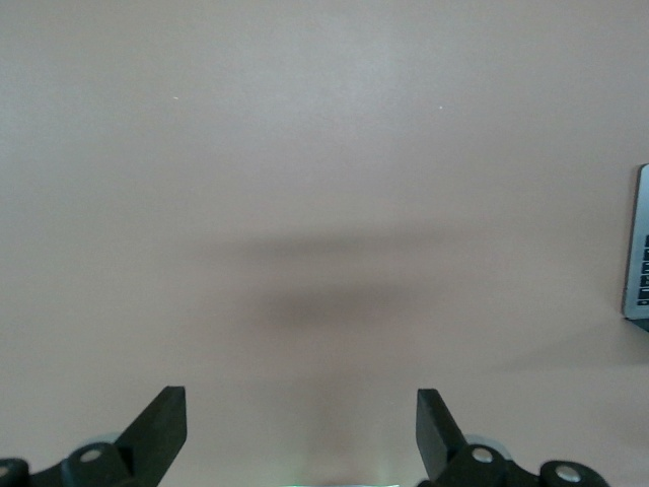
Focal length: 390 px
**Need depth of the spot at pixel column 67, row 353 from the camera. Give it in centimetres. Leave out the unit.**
57.1

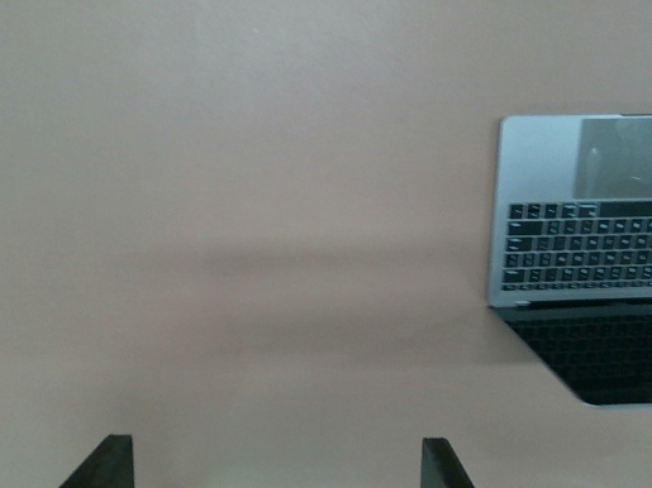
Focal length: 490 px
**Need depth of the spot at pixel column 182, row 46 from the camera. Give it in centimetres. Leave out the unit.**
47.9

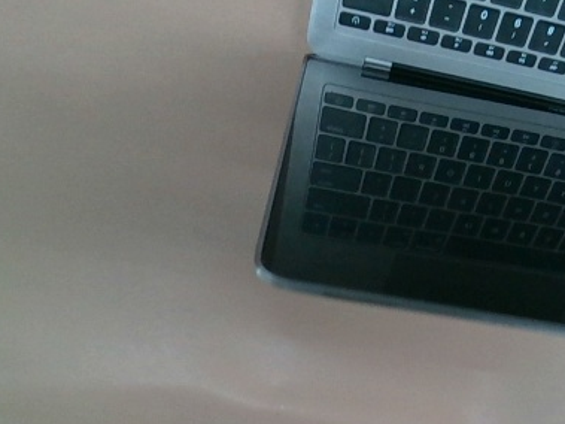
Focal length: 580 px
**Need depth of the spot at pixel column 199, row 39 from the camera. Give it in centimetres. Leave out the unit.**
33.1

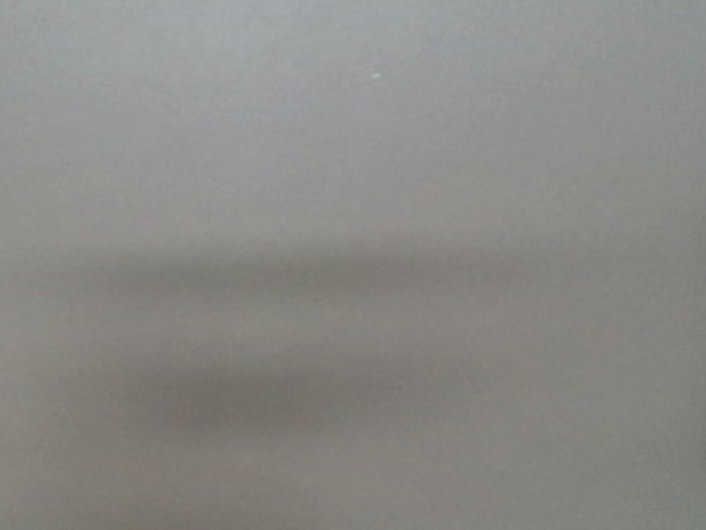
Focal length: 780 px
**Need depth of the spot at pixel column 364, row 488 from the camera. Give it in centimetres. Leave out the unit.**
56.5

